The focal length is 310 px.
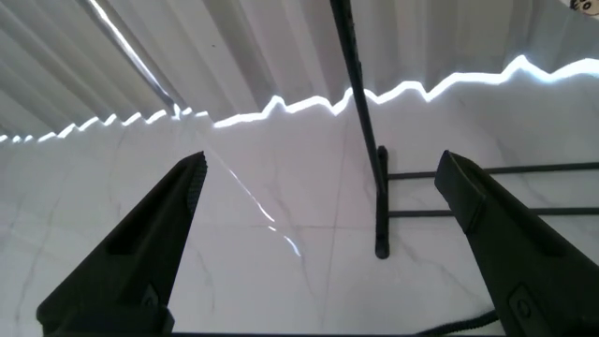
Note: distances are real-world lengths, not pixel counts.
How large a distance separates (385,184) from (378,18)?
1.988ft

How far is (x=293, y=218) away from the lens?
3.469ft

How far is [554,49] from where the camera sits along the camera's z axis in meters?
1.05

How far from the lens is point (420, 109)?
115.3 centimetres

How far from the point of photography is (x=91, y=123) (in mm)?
1805

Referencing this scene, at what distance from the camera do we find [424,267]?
2.761 ft

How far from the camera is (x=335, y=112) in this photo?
1280 millimetres

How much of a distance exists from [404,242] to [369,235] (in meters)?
0.11

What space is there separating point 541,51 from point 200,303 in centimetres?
147.8

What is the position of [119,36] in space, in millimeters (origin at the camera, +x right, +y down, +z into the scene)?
(-779, -601, 1331)

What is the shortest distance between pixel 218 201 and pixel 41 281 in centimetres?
81.4

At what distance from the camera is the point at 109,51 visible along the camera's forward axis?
4.613 feet

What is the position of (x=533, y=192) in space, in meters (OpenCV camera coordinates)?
(0.678, 0.055, 0.859)

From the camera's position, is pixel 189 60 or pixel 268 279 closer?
pixel 268 279

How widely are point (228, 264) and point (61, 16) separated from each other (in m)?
1.26

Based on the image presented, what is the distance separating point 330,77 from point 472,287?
3.000 ft

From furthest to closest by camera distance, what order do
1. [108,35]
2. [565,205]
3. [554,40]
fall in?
[108,35] > [554,40] > [565,205]

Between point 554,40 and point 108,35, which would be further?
point 108,35

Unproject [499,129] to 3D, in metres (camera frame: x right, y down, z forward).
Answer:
(0.678, -0.144, 1.003)

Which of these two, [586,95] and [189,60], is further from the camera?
[189,60]

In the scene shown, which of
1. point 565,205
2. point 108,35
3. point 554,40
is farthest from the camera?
point 108,35

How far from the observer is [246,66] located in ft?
4.35

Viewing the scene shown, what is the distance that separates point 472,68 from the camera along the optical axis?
3.853 feet
